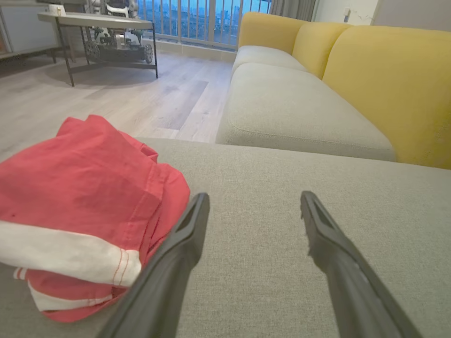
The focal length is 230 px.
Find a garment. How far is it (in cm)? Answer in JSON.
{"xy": [74, 202], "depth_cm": 18.3}
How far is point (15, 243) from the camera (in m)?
0.16
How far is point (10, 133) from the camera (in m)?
1.07
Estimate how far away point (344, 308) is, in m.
0.06
